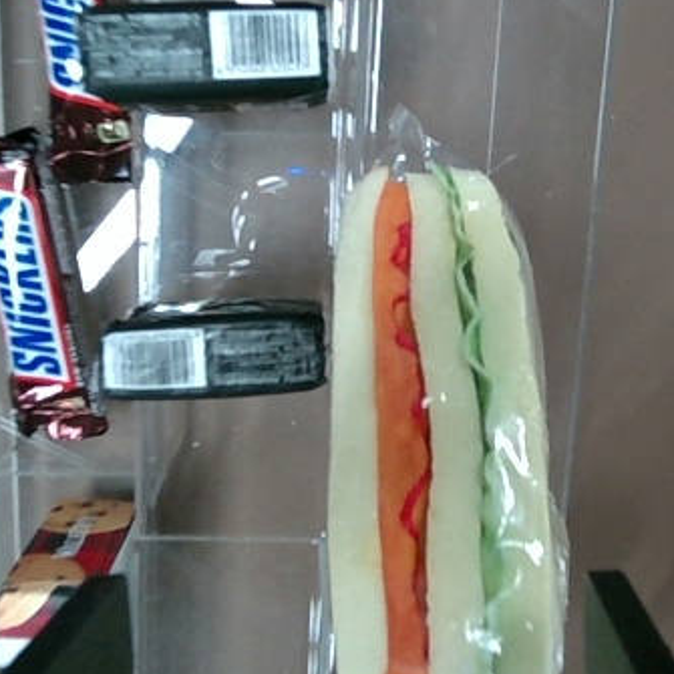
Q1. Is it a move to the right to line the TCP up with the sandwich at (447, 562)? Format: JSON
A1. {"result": true}

